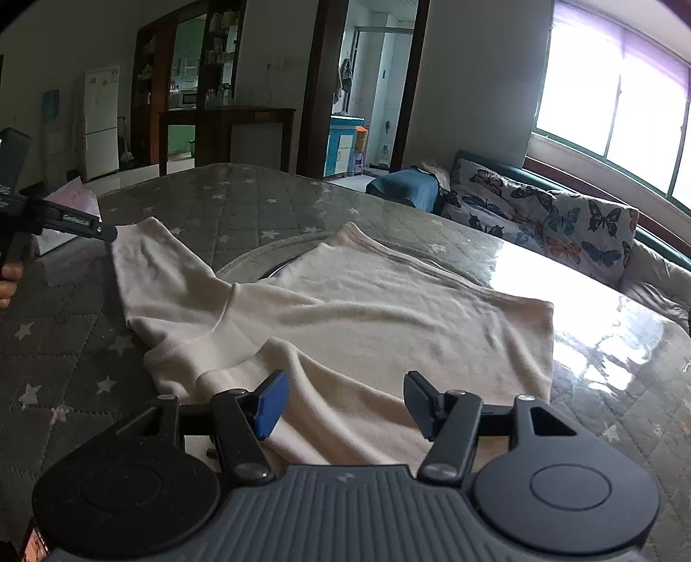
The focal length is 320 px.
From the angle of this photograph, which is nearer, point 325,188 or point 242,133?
point 325,188

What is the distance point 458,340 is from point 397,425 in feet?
0.362

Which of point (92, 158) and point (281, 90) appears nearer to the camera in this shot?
point (281, 90)

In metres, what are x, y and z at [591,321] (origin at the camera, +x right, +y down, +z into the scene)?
(0.330, 0.027, 0.338)

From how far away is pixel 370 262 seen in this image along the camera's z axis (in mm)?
360

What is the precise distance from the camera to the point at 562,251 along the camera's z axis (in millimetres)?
1410

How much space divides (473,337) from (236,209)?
0.386 metres

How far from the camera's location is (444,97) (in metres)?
1.682

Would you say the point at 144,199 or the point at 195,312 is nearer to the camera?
the point at 195,312

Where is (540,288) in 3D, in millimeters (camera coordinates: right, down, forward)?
(270, -18, 387)

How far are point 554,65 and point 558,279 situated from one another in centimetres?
258.0

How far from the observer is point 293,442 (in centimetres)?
16.4

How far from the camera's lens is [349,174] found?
146.94 inches

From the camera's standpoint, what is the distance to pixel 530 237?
1.439m

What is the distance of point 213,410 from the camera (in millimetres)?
83

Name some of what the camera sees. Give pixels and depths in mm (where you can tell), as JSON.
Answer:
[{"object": "grey star-quilted table", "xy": [242, 202], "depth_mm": 491}, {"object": "butterfly-print sofa", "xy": [549, 215], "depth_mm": 1427}, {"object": "dark wooden desk", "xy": [225, 129]}, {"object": "cream long-sleeved garment", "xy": [371, 302], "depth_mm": 289}]

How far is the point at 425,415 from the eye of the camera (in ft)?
0.319

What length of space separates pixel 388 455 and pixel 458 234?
42.0 centimetres
